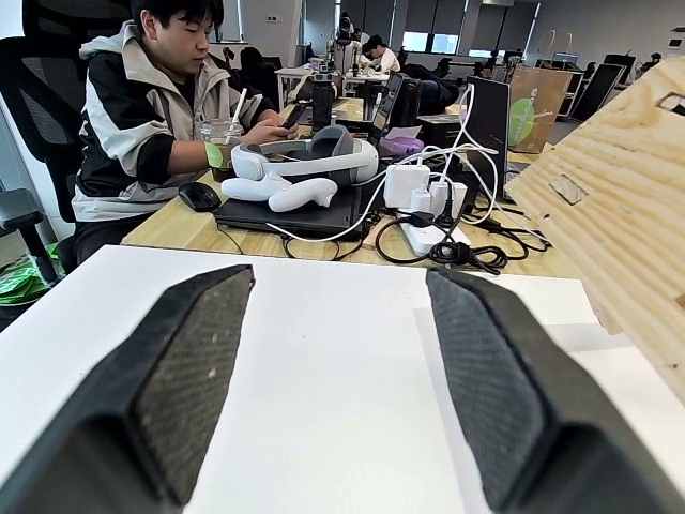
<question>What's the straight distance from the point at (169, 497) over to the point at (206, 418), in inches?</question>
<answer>0.6 inches</answer>
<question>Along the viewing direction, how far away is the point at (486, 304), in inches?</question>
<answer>2.7 inches</answer>
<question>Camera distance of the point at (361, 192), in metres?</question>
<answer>0.721 metres</answer>
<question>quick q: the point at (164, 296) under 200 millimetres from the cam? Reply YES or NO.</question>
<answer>YES</answer>
